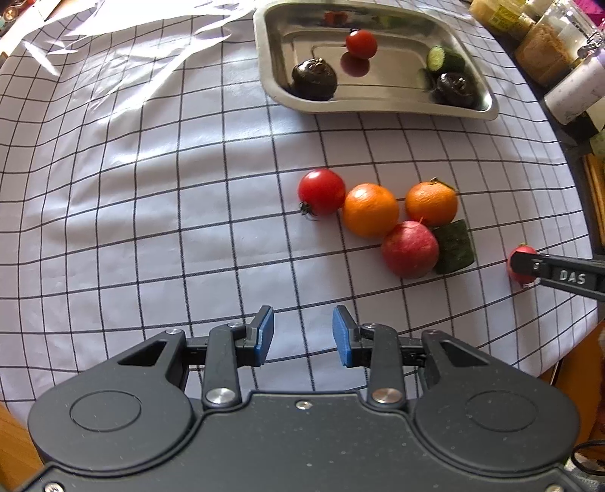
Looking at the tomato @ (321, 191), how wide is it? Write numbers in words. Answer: three centimetres
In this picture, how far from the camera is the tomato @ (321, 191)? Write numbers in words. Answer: nineteen centimetres
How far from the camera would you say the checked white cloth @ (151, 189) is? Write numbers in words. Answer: twenty-one centimetres
